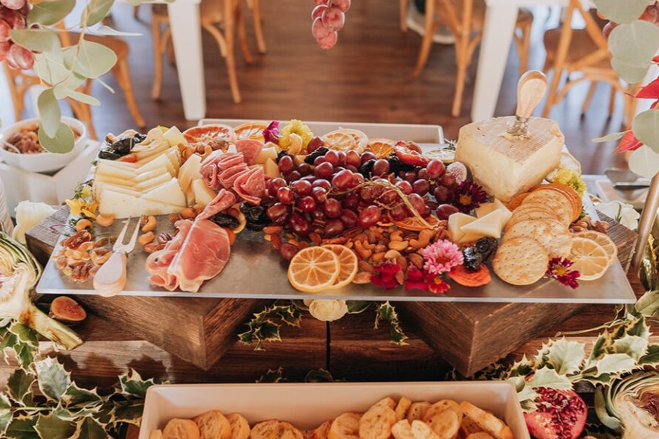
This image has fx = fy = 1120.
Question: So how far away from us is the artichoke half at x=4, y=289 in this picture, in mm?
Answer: Close to 1131 millimetres.

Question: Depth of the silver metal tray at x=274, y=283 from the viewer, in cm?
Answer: Maybe 108.5 centimetres.

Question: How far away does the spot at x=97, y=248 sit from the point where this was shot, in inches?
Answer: Somewhere near 44.6 inches.

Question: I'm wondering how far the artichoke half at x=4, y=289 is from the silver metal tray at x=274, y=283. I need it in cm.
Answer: About 27.8 centimetres apart.

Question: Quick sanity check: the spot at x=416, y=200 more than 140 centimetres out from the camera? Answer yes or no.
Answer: no

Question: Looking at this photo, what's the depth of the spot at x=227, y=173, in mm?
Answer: Around 1177 millimetres.

